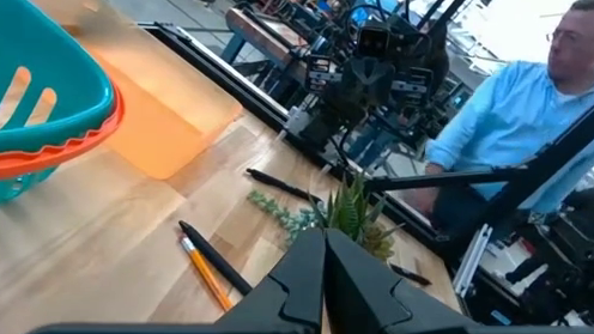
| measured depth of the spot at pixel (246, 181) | 54.1 cm |
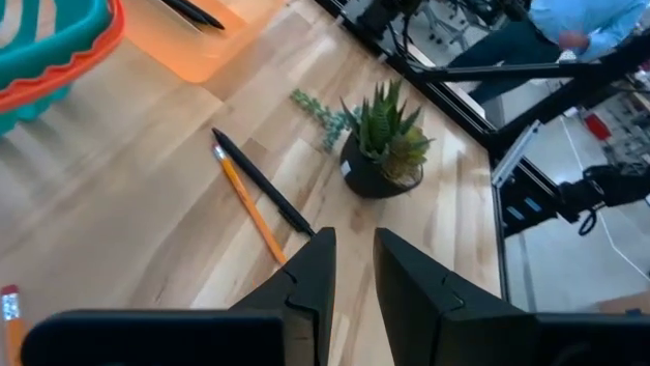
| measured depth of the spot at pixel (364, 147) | 35.8 cm |
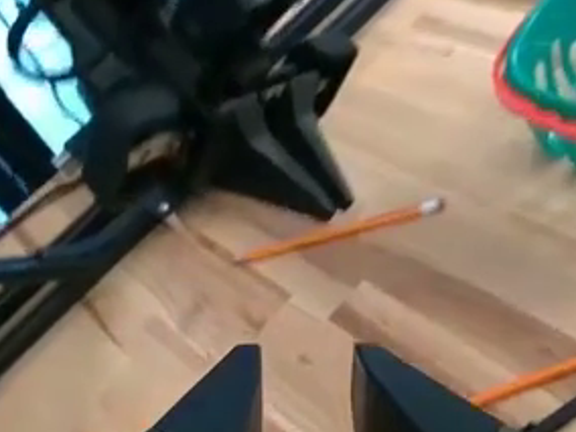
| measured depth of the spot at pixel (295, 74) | 36.6 cm |
